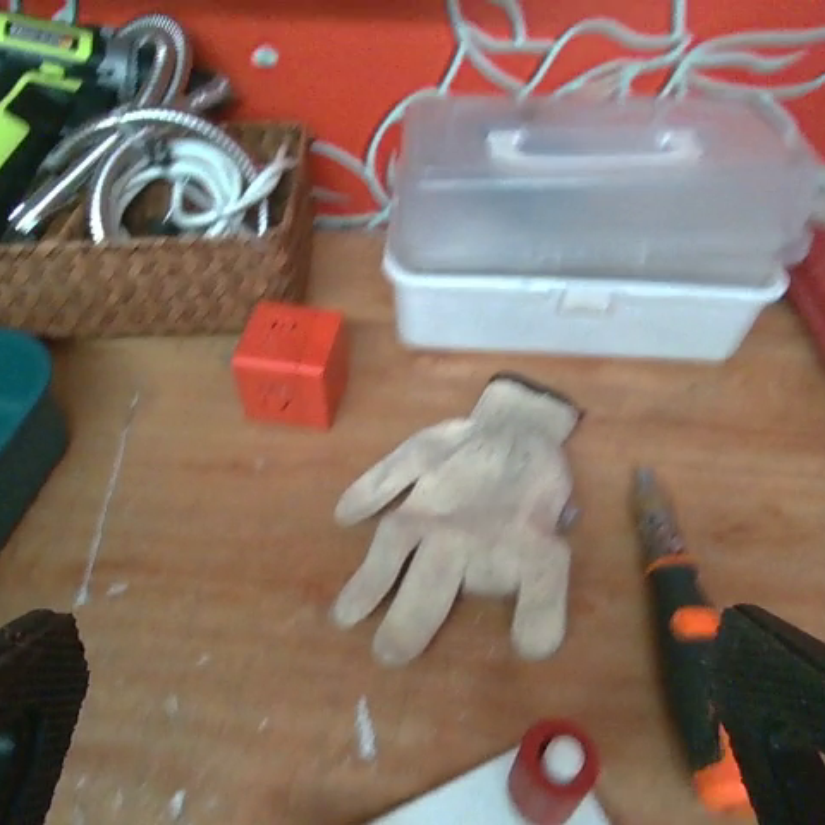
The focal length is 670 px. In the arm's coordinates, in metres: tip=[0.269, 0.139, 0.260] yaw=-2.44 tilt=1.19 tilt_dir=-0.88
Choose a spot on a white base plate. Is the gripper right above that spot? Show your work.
White base plate: at (476, 798)
Spot straight below the gripper: below the picture
Error right in the picture ≈ 0.035 m
Error up in the picture ≈ 0.026 m
Picture right, in the arm's axes = (cos(yaw), sin(yaw)) = (cos(-2.44), sin(-2.44)) = (-0.764, -0.645)
Picture up, in the arm's axes = (-sin(yaw), cos(yaw)) = (0.645, -0.764)
Move = error right × picture right + error up × picture up = 0.035 × (-0.764, -0.645) + 0.026 × (0.645, -0.764) = (-0.010, -0.042) m
New position = tip + move = (0.269, 0.139) + (-0.010, -0.042) = (0.259, 0.097) m
Distance to move = √((-0.010)² + (-0.042)²) = 0.043 m
Lined up (within 0.02 m)? 0.043 ≥ 0.02, so no
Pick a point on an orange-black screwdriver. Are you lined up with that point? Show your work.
Orange-black screwdriver: at (688, 619)
Spot straight below the gripper: below the picture
Error right in the picture ≈ 0.143 m
Error up in the picture ≈ 0.101 m
Picture right, in the arm's axes = (cos(yaw), sin(yaw)) = (cos(-2.44), sin(-2.44)) = (-0.764, -0.645)
Picture up, in the arm's axes = (-sin(yaw), cos(yaw)) = (0.645, -0.764)
Move = error right × picture right + error up × picture up = 0.143 × (-0.764, -0.645) + 0.101 × (0.645, -0.764) = (-0.044, -0.169) m
New position = tip + move = (0.269, 0.139) + (-0.044, -0.169) = (0.225, -0.030) m
Distance to move = √((-0.044)² + (-0.169)²) = 0.175 m
Lined up (within 0.02 m)? 0.175 ≥ 0.02, so no
